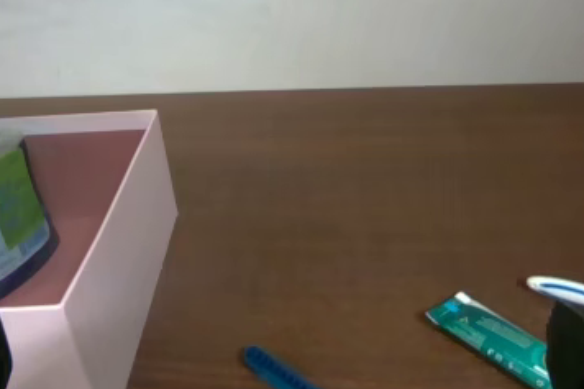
> To approach the toothpaste tube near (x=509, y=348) from its side facing toward the gripper, should you come in from the left or right, in the camera's view?
left
> Is the pixel column number of the toothpaste tube lower than that of the image's centre column?
no
